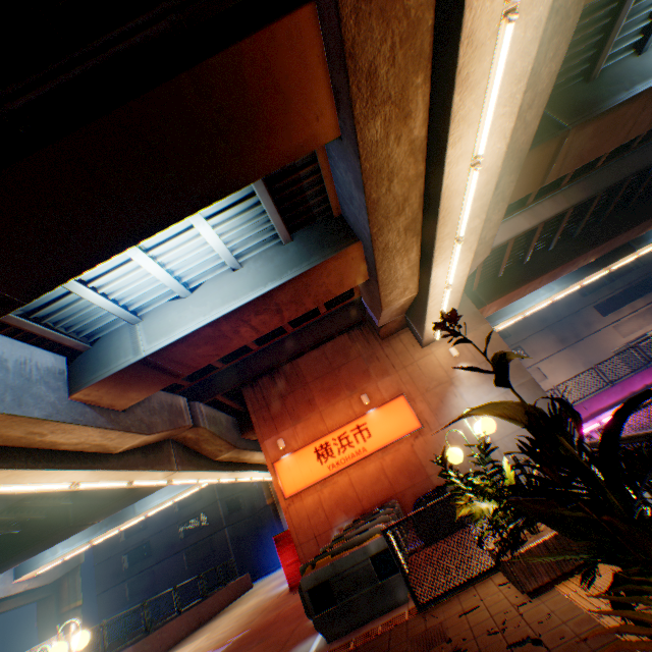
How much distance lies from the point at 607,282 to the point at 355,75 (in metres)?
48.2

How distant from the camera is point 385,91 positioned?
5.28 meters

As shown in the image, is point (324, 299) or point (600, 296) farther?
point (600, 296)

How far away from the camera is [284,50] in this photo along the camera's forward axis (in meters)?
4.98

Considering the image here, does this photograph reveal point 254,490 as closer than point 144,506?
No

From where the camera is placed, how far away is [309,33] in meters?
4.93

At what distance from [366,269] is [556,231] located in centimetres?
1452

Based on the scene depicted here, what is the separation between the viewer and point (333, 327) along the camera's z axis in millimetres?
17172

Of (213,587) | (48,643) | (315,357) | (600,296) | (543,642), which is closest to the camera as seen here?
(543,642)

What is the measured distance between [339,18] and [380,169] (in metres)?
2.62

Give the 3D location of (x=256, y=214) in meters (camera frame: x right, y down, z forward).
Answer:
(-1.96, -3.13, 9.15)

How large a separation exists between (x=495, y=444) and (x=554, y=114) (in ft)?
38.6

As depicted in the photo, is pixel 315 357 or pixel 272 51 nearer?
pixel 272 51

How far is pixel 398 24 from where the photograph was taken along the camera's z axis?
4586 mm

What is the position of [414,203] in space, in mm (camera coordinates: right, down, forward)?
(2112, -2942, 7812)

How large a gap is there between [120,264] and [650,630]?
10.3 metres

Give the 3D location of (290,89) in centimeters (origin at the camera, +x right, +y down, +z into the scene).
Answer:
(-59, -396, 545)

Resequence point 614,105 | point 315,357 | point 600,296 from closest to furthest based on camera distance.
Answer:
point 614,105 < point 315,357 < point 600,296

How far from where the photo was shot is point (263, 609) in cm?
1219

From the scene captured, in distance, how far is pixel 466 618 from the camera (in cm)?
422

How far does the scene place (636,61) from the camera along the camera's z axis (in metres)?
9.92

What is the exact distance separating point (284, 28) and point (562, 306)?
45.3 metres

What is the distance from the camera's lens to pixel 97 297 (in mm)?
8672
